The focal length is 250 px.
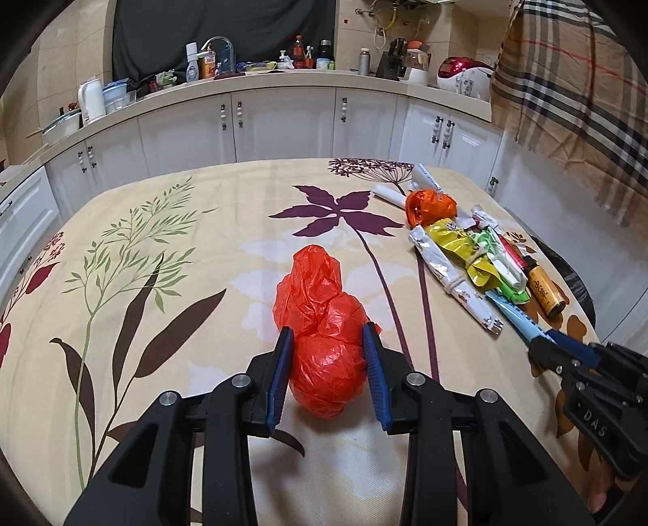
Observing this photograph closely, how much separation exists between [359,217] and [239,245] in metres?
0.13

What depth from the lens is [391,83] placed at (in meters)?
0.84

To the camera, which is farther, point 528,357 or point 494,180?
point 494,180

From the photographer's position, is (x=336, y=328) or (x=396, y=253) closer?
(x=336, y=328)

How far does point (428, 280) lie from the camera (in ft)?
0.65

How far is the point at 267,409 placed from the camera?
2.60 inches

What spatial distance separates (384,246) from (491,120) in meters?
0.58

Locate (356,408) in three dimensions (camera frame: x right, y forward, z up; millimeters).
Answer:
(16, 122, -76)

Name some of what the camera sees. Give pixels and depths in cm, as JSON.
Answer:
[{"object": "crumpled red plastic bag", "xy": [324, 323], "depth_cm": 11.7}, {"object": "flowered tablecloth", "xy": [182, 263], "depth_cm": 19.4}, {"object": "tube", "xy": [514, 316], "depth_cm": 15.9}]

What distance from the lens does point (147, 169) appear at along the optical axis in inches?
33.30

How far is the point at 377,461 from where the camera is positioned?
0.10 m

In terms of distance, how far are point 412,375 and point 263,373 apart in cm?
5.3

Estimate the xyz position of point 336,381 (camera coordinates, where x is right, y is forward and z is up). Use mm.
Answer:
(4, 99, -47)

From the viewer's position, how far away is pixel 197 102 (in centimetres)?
73.2

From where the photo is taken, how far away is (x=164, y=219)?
0.25 metres

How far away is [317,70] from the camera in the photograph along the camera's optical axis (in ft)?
3.85

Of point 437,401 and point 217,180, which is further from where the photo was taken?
point 217,180

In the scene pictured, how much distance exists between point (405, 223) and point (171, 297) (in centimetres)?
23.6
